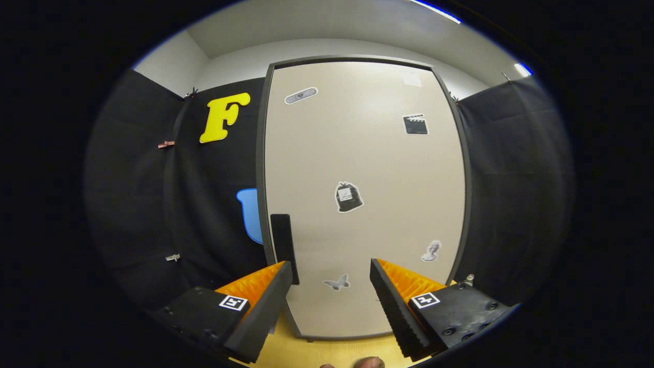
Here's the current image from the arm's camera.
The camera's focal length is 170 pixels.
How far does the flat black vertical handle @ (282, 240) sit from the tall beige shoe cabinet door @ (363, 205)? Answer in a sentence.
The actual distance between the tall beige shoe cabinet door @ (363, 205) and the flat black vertical handle @ (282, 240) is close to 0.136 metres.
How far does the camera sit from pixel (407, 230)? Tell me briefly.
The distance from the camera to pixel (407, 230) is 0.228 metres.
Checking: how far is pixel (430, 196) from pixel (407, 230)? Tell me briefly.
The 3D distance between pixel (430, 196) and pixel (407, 230) comes to 0.071 metres.
